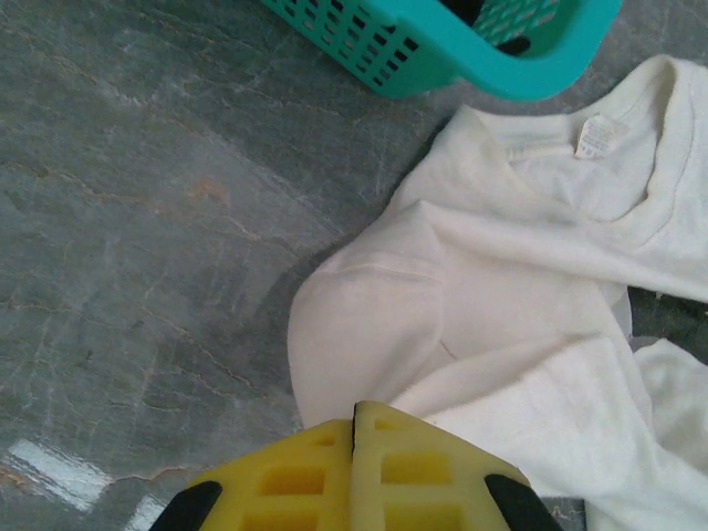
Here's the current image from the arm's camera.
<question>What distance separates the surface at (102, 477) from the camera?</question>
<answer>19 centimetres</answer>
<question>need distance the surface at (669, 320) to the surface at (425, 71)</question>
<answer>25 centimetres</answer>
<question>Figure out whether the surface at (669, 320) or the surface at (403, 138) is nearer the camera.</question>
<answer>the surface at (403, 138)</answer>
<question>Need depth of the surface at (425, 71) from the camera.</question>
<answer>18 centimetres</answer>
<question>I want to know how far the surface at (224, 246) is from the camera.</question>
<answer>21 centimetres</answer>
